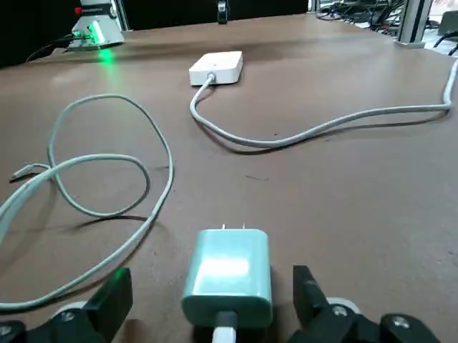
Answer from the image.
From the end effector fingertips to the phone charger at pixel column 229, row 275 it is 1 in.
